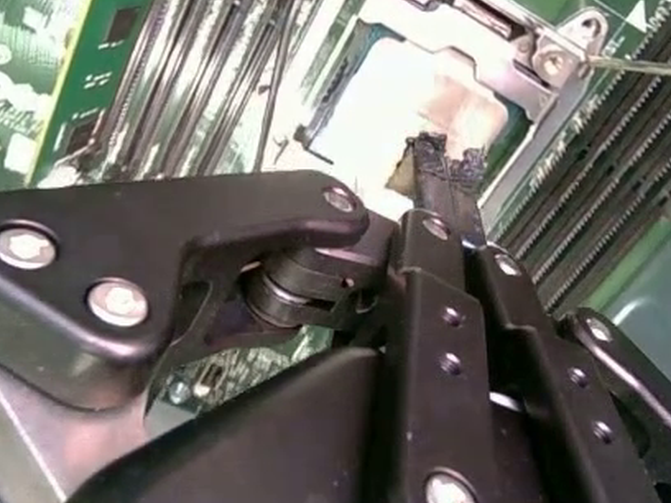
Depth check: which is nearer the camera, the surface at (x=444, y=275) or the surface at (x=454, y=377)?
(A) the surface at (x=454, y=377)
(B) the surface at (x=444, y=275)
A
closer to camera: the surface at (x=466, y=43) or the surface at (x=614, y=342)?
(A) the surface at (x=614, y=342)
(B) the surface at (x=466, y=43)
A
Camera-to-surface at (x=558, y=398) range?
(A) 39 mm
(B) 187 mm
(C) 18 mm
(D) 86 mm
D
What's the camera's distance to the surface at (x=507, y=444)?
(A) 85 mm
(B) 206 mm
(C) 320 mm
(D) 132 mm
A
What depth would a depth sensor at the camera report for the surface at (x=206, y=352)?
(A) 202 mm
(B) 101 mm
B
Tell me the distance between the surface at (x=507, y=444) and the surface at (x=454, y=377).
13 mm
